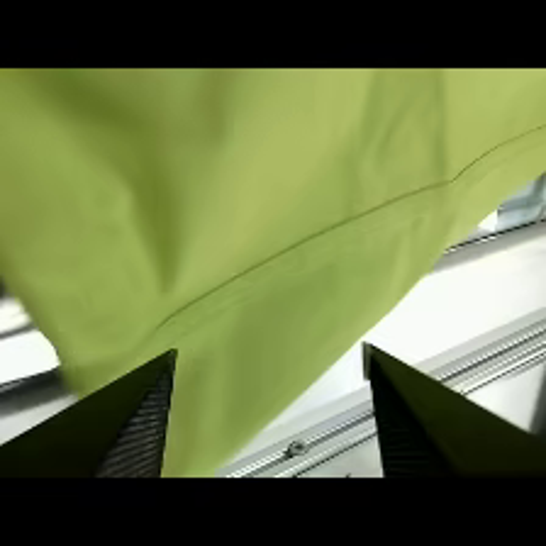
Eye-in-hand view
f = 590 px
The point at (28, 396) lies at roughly 9 in from the camera.
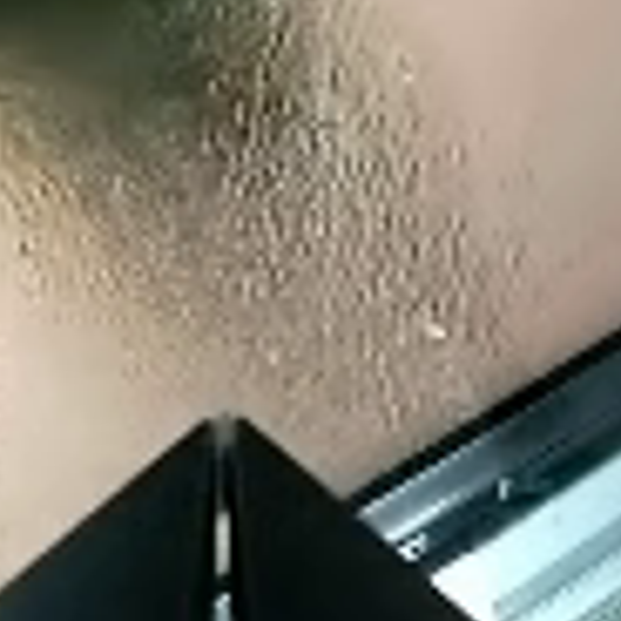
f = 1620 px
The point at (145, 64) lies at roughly 13 in from the camera.
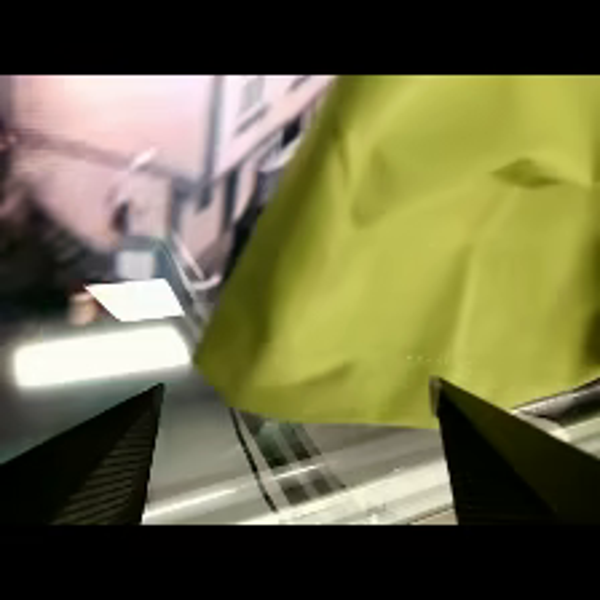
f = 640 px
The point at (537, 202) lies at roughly 8 in from the camera.
